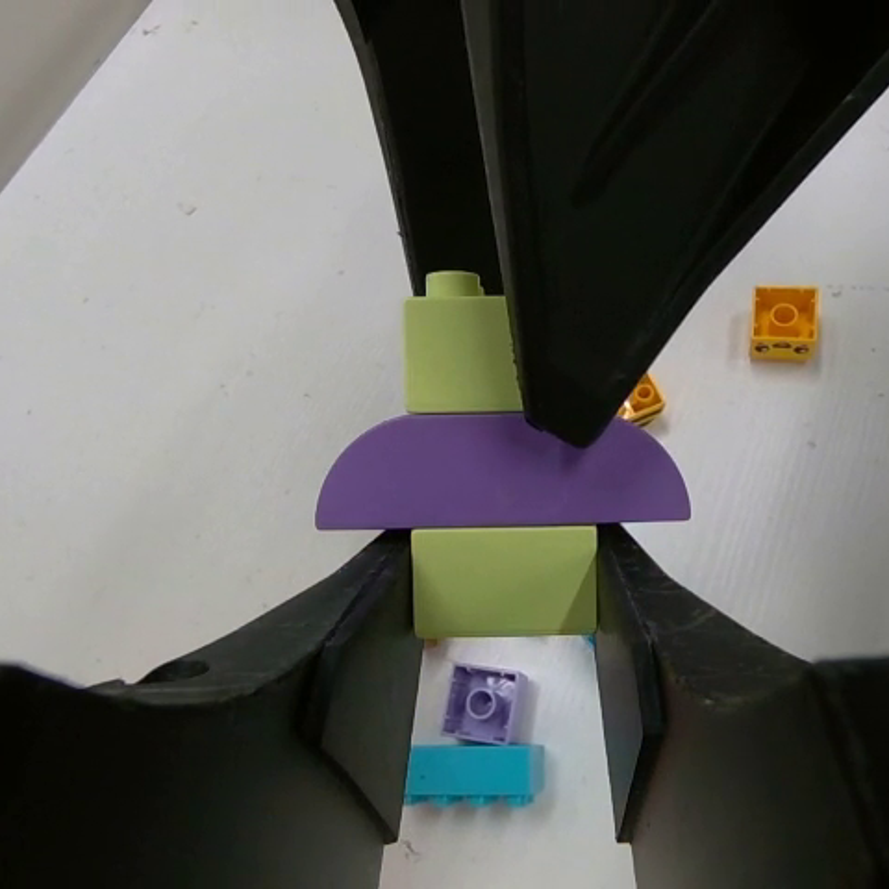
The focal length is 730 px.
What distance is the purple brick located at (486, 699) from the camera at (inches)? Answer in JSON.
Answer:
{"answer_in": 12.6}
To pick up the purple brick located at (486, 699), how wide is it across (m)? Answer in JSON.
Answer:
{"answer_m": 0.034}
